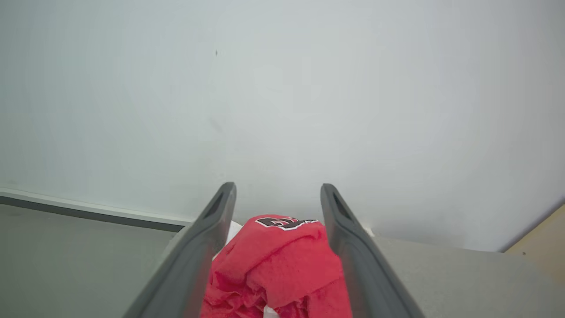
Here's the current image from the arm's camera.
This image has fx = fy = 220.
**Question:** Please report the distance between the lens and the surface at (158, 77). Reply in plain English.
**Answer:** In camera coordinates, the surface at (158, 77) has a depth of 405mm.

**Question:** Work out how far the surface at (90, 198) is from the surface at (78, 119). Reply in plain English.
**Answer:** Between the surface at (90, 198) and the surface at (78, 119), the distance is 253mm.

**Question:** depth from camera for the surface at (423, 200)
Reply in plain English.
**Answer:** Measured from the camera, the surface at (423, 200) is 586mm away.

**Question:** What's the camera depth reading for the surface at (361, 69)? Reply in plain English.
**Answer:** The distance between the lens and the surface at (361, 69) is 400mm.

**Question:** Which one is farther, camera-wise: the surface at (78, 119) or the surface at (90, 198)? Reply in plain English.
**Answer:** Comparing the surface at (78, 119) with the surface at (90, 198), the object at greater depth is the surface at (90, 198).

